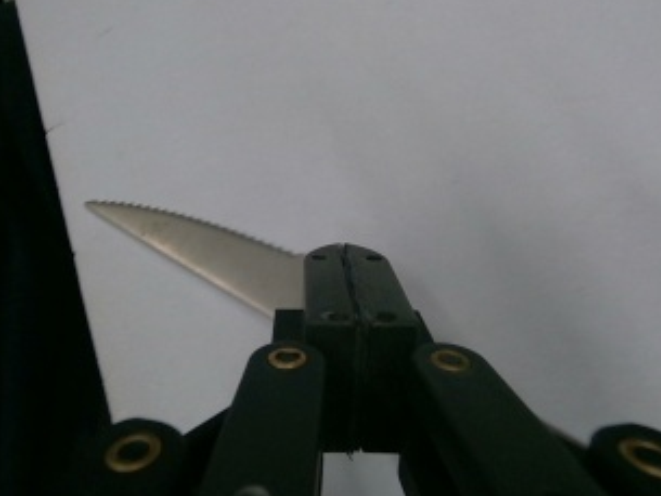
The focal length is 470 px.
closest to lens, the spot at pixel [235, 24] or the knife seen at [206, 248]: knife seen at [206, 248]
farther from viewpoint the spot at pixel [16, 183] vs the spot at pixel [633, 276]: spot at pixel [16, 183]
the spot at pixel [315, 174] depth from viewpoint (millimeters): 143
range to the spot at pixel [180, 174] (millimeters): 146
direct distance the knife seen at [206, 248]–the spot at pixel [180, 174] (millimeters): 28
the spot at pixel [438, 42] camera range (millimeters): 158
